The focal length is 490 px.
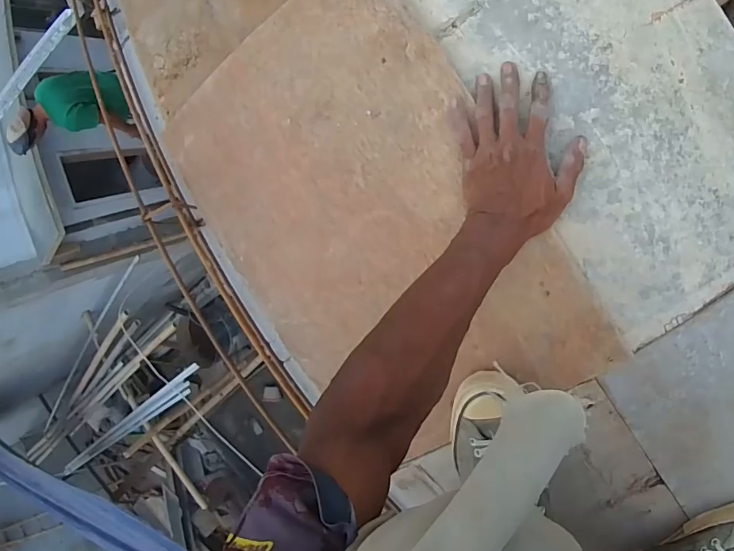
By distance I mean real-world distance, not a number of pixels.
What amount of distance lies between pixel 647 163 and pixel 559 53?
0.143m

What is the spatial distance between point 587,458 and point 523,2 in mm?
532

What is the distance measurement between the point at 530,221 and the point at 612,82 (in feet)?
0.539

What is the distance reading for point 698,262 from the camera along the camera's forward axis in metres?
0.422

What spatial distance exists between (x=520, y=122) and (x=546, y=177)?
2.35 inches

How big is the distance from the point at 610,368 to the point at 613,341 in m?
0.034

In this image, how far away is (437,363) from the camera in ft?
1.228

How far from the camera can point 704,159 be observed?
1.286ft

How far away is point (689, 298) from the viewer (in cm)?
43.6

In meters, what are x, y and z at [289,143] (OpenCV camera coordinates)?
(-0.093, -0.145, 0.539)

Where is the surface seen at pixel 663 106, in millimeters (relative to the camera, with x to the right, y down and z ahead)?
(286, -163, 393)

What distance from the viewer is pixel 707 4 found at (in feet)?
1.132

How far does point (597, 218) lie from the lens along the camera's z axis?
0.450 m

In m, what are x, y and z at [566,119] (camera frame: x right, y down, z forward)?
(0.193, -0.154, 0.434)

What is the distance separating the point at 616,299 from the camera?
1.521 feet

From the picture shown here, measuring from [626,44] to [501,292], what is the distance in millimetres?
291

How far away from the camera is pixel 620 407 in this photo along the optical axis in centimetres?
49.5

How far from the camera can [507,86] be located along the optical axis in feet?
1.401
